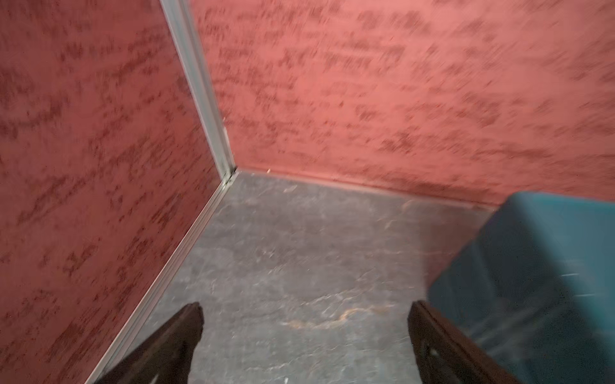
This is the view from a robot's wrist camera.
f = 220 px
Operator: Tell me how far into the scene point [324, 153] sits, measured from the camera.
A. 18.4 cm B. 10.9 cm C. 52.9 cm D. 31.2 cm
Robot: C. 52.9 cm
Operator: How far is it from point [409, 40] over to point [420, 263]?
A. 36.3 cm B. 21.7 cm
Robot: A. 36.3 cm
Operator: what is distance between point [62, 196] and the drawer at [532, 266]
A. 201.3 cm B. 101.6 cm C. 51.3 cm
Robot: C. 51.3 cm
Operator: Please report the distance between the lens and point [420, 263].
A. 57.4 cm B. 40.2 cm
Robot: B. 40.2 cm
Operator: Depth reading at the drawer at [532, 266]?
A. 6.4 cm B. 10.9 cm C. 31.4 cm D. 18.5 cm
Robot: D. 18.5 cm
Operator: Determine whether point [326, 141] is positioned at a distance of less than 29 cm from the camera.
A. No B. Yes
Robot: A. No
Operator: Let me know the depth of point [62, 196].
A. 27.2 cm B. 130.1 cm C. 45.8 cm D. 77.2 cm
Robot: A. 27.2 cm
